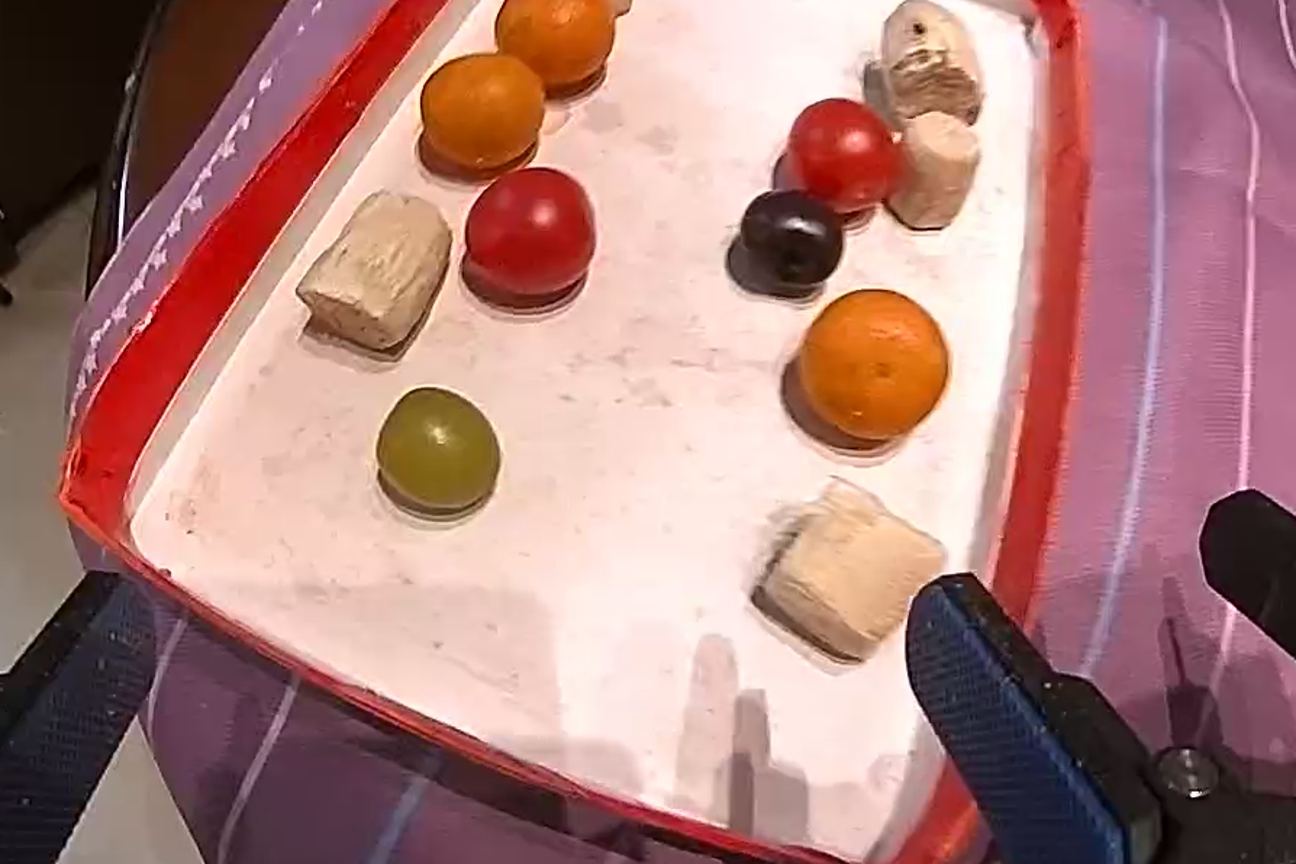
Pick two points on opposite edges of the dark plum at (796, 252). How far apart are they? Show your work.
Actual span: about 2.7 cm
Edges: (738, 228), (836, 269)
Span in pixels = sqrt((836 - 738)^2 + (269 - 228)^2) = 106 px
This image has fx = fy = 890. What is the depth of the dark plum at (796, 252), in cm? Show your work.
Depth = focal length * actual span / span in pixels = 890 * 2.7 / 106 = 22.7 cm
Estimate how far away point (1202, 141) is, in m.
0.250
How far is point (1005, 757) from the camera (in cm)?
7.7
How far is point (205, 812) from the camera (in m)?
0.180
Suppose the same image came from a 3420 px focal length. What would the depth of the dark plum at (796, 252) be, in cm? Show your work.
Depth = focal length * actual span / span in pixels = 3420 * 2.7 / 106 = 87.1 cm
